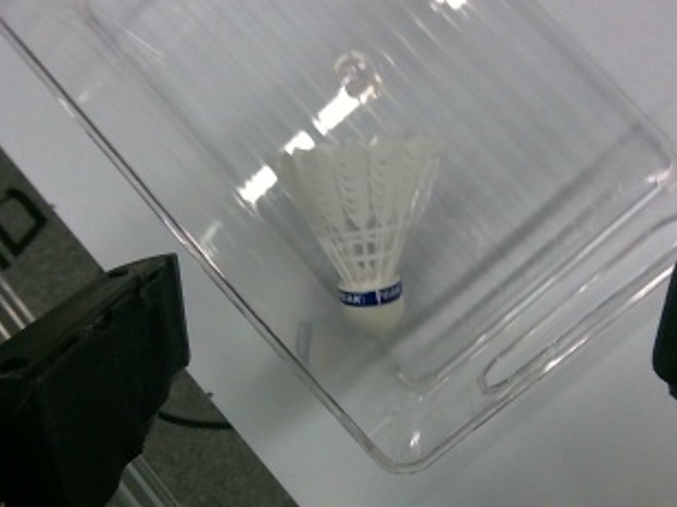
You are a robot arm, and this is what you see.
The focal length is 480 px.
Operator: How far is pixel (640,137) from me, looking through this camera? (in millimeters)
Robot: 189 mm
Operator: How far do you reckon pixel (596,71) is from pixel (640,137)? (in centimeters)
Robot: 3.3 cm
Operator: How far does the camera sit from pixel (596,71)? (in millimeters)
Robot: 192 mm
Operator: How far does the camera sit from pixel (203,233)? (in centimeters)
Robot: 23.3 cm
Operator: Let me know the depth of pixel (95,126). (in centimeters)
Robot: 24.3 cm
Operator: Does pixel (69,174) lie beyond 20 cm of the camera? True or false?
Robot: true
